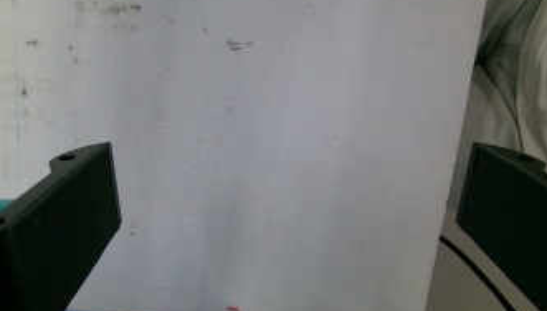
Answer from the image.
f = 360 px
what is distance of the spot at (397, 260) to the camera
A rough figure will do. About 11 in
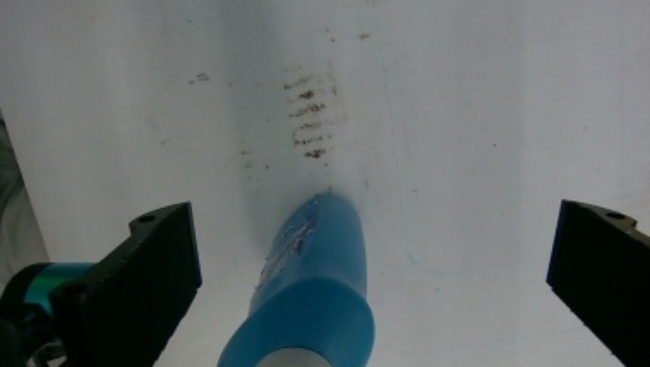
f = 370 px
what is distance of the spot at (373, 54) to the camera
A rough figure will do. About 11 in
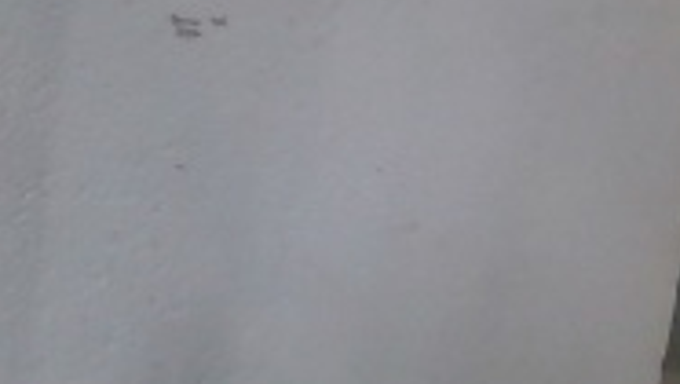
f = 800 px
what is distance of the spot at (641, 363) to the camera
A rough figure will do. About 11 in
